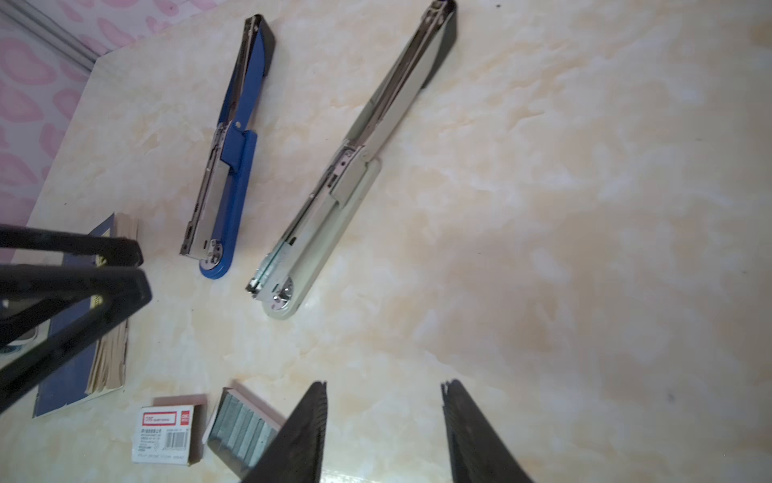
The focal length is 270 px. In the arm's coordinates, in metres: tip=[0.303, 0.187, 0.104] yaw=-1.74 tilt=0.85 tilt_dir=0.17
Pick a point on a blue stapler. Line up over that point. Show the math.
Blue stapler: pixel (233, 167)
Going straight down, the gripper lands at: (432, 368)
Gap right in the picture ≈ -0.191 m
Gap up in the picture ≈ 0.176 m
Picture right, in the arm's axes = (cos(yaw), sin(yaw)) = (cos(-1.74), sin(-1.74)) = (-0.168, -0.986)
Picture up, in the arm's axes = (-sin(yaw), cos(yaw)) = (0.986, -0.168)
Move = gap right · picture right + gap up · picture up = -0.191 · (-0.168, -0.986) + 0.176 · (0.986, -0.168) = (0.206, 0.159) m
New position = tip + move = (0.303, 0.187) + (0.206, 0.159) = (0.509, 0.346) m
Distance to move = √(0.206² + 0.159²) = 0.260 m
Lined up before moving (within 0.02 m)? 0.260 ≥ 0.02, so no
